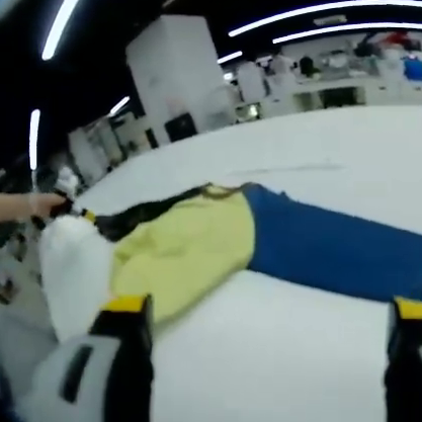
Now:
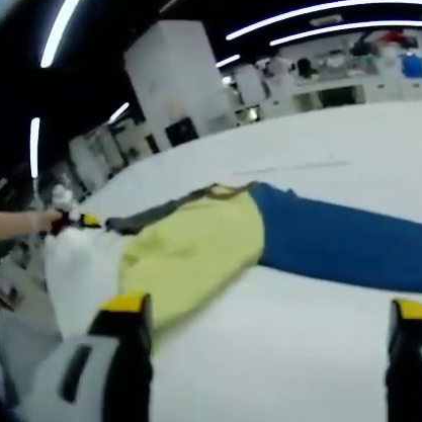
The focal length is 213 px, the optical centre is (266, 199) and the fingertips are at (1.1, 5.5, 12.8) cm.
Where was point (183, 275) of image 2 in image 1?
[174, 275]
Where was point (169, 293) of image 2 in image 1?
[161, 293]
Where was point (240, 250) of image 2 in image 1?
[231, 252]
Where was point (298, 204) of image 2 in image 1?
[290, 208]
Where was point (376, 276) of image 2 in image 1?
[367, 285]
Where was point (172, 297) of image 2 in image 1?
[164, 296]
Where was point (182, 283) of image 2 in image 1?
[173, 283]
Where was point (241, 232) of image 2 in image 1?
[233, 234]
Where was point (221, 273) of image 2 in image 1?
[210, 276]
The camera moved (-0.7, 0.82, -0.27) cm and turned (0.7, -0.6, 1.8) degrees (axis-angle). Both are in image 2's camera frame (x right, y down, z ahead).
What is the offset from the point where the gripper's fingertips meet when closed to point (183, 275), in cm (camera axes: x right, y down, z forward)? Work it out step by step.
Match in image 1: (174, 275)
Lens distortion: too large to triangulate
Estimated depth ≈ 26.4 cm
Right of the camera ≈ -11.4 cm
Down from the camera ≈ 10.6 cm
From the fingertips = (right, down, depth) - fingertips = (-11.4, 10.6, 26.4) - (1.1, 5.5, 12.8) = (-12.5, 5.1, 13.6) cm
Between the fingers? no
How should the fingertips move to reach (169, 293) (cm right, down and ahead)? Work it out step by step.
Match in image 1: (161, 293)
Lens distortion: too large to triangulate
Estimated depth ≈ 22.9 cm
Right of the camera ≈ -12.2 cm
Down from the camera ≈ 12.0 cm
From the fingertips = (right, down, depth) - fingertips = (-12.2, 12.0, 22.9) - (1.1, 5.5, 12.8) = (-13.3, 6.5, 10.1) cm
Between the fingers? no
